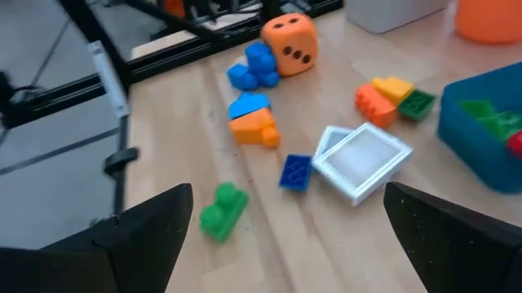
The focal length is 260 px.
The orange die @ column 289, row 33 is bigger than the blue brick @ column 296, row 169 in real life: true or false? -> true
Which would be more likely to stick out past the edges of a small coaster if placed on it, the orange die @ column 289, row 33 or the blue brick @ column 296, row 169? -> the orange die
